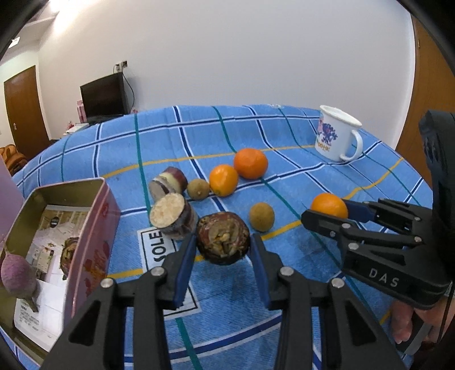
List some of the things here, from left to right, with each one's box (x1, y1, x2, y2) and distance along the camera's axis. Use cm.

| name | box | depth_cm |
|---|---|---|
| black monitor | [80, 73, 129, 123] | 124.4 |
| sugarcane piece | [149, 166, 188, 202] | 18.2 |
| sugarcane piece | [150, 193, 198, 240] | 13.7 |
| brown longan fruit | [187, 178, 210, 200] | 19.3 |
| brown longan fruit | [249, 202, 275, 232] | 16.4 |
| white enamel mug | [315, 105, 363, 162] | 26.0 |

